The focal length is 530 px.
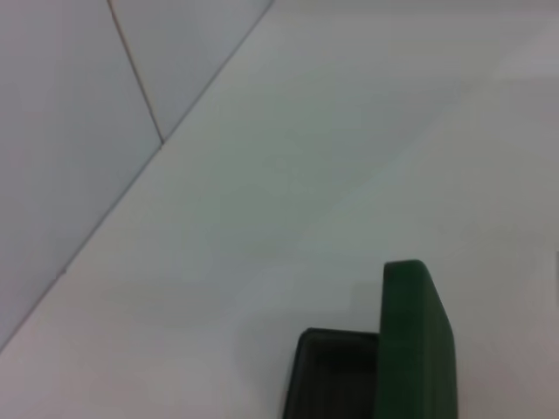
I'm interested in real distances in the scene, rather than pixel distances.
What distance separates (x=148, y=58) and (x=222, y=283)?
7.64 inches

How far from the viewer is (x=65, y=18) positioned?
330 mm

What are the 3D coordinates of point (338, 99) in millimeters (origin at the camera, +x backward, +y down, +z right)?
(-461, -97, 56)

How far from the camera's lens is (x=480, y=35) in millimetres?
498

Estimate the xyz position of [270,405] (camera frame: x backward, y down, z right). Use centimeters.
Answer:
(-27.4, 9.9, -0.2)

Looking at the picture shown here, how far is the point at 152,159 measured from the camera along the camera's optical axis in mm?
442

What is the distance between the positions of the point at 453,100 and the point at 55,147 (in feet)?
0.990

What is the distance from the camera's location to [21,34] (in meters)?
0.302

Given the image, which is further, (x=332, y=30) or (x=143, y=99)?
(x=332, y=30)

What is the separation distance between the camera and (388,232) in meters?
0.344

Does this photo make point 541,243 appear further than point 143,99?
No

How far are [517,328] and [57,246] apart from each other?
0.932 feet

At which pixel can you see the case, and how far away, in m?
(418, 350), 0.201 m

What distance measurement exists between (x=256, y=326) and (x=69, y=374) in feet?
0.360

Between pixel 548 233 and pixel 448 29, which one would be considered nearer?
pixel 548 233

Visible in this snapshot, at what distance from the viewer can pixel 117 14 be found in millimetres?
375

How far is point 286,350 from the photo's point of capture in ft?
0.967

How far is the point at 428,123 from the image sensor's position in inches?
16.41
